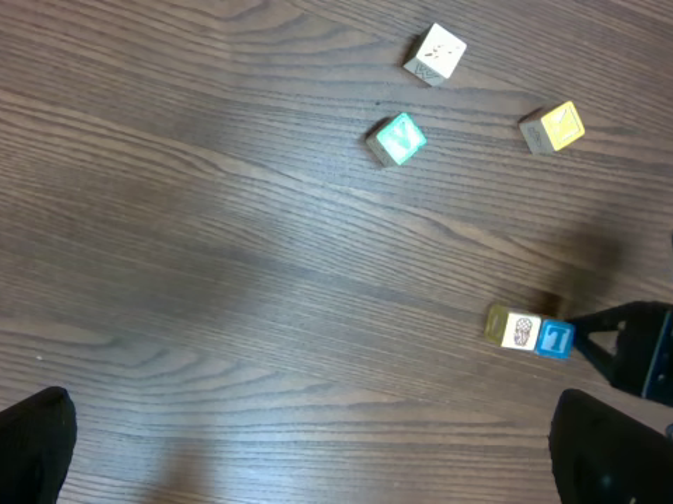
What's the z-distance of the spot at (23, 128) from the camera? A rough figure will do.
Answer: approx. 0.32 metres
distance from the spot at (24, 272) to the spot at (593, 427)? A rough figure will do.
Answer: approx. 0.38 metres
From the camera, how far is the spot at (474, 301)? A rough figure will do.
Answer: approx. 0.41 metres
How far is the spot at (422, 371) from where the picture was taken? A rough figure will do.
Answer: approx. 0.41 metres
So how far away from us is the spot at (24, 272) in this picture? A rough figure will do.
Answer: approx. 0.33 metres
Depth check: is the spot at (593, 427) in front of the spot at (501, 381) from the camera's point of view? Return a boolean.
Answer: true
